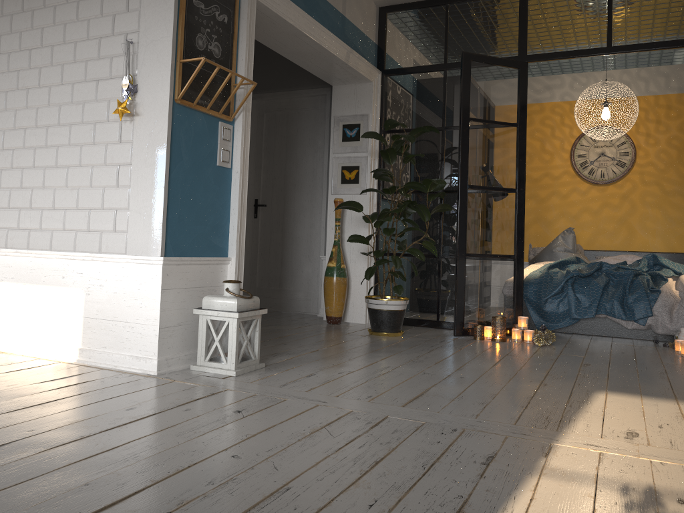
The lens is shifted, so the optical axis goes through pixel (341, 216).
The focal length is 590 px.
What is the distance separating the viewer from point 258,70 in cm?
634

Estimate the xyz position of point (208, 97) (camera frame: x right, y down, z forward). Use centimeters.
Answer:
(-75, -67, 334)

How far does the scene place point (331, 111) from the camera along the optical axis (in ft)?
18.5

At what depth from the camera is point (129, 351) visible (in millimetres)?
3081

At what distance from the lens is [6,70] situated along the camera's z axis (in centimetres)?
362

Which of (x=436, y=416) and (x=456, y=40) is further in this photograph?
(x=456, y=40)

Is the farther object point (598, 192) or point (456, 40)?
point (598, 192)

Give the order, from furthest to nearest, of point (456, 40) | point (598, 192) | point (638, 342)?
point (598, 192)
point (456, 40)
point (638, 342)

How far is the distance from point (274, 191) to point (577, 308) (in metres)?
3.18

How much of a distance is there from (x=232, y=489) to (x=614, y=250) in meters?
6.52

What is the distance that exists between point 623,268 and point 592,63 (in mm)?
2804

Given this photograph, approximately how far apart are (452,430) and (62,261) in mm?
2345

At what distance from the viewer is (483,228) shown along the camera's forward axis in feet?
15.9

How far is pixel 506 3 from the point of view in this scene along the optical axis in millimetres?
5158

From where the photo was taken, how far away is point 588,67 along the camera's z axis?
7.13 metres

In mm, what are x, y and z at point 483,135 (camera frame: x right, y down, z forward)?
(1169, -660, 4865)

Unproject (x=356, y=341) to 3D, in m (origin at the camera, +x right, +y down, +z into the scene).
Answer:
(0.10, 0.92, 4.31)

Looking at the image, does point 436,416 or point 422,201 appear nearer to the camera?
point 436,416

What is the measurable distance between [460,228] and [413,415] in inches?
98.9

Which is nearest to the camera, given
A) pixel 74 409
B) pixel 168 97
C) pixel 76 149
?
pixel 74 409

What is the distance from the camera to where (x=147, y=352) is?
9.93 ft

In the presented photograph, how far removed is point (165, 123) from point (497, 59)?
3016 mm

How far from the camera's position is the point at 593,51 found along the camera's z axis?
482 cm
